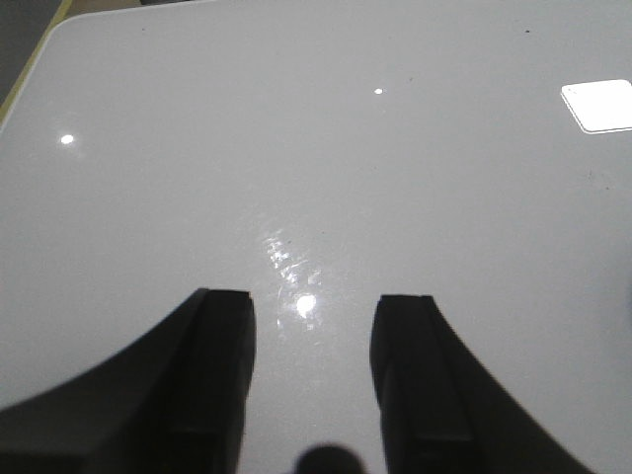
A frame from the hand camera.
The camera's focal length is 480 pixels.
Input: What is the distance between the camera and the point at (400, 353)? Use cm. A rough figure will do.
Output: The point at (400, 353) sits about 9 centimetres away.
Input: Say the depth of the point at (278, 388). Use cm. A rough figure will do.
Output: Approximately 33 centimetres.
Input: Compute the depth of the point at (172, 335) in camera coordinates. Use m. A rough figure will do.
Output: The camera is 0.09 metres from the point at (172, 335).
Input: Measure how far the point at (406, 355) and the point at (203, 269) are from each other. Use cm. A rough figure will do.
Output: That's roughly 33 centimetres.
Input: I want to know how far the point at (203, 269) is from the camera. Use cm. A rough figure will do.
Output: 41 centimetres from the camera.
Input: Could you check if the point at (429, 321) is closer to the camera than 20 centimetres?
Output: yes
